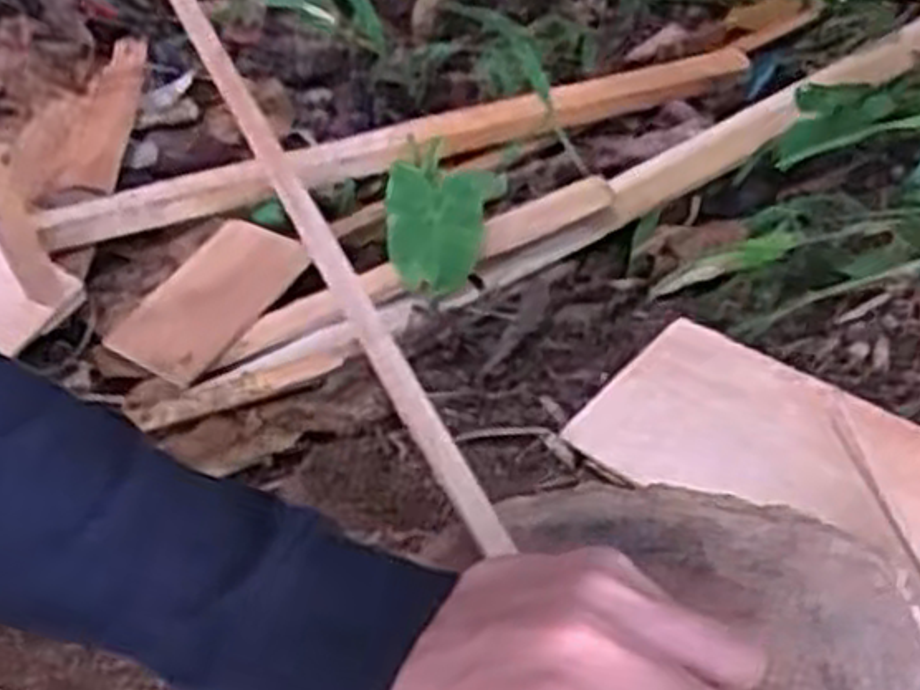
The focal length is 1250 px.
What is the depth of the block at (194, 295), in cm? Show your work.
Edges: (137, 368), (282, 234)
Actual size ~ 15.5 cm
Apparent size = sqrt((282 - 137)**2 + (368 - 234)**2) = 197 px
Distance = focal length * actual size / apparent size = 1250 * 15.5 / 197 = 98.4 cm
